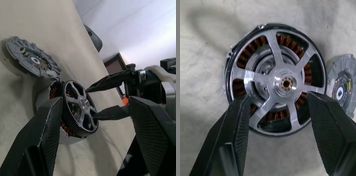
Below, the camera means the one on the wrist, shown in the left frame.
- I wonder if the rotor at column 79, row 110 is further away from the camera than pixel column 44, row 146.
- Yep.
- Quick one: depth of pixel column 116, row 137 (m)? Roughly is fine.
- 0.36m.
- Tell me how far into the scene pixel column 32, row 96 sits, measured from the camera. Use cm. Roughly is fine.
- 19cm.
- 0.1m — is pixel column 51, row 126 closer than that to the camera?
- Yep.
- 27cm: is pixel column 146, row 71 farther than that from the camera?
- Nope.
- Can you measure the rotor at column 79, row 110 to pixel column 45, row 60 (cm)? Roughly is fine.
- 10cm.
